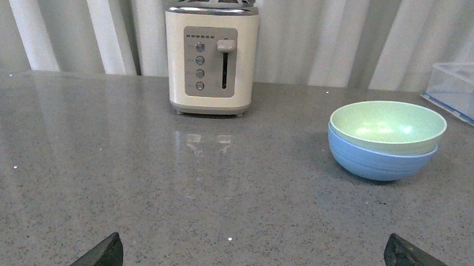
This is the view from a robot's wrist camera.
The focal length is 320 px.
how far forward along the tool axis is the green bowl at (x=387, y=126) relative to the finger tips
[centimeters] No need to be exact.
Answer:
36 centimeters.
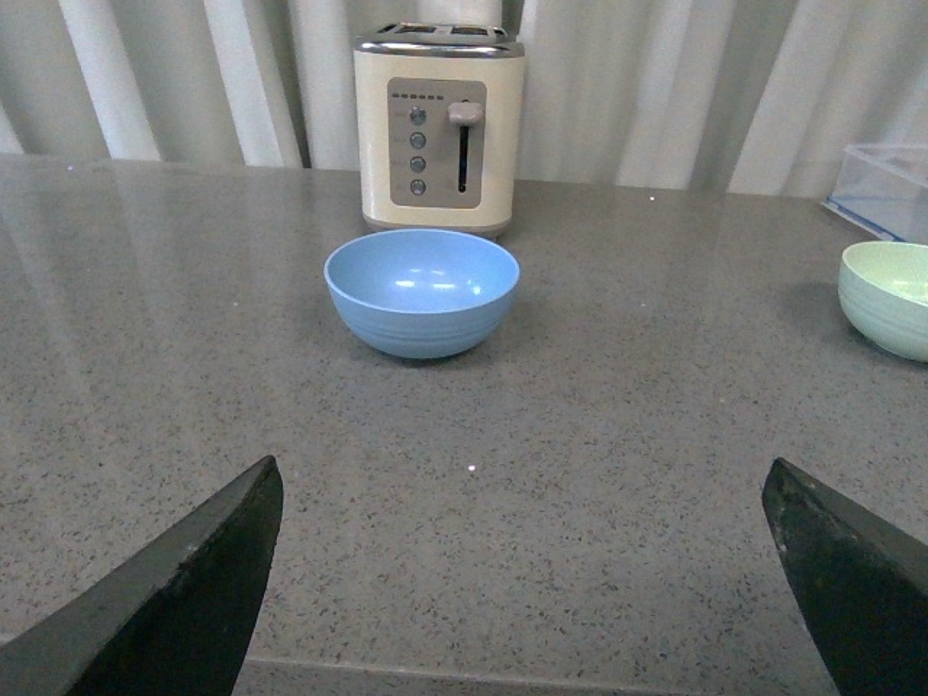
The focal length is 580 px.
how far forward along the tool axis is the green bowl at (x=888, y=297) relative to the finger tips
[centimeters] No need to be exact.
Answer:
30 centimeters.
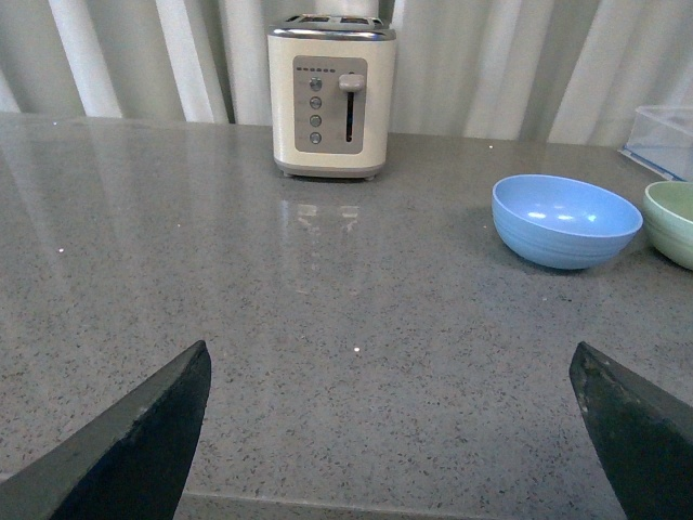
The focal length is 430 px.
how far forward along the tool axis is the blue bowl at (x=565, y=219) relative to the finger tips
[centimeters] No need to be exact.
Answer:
35 centimeters.
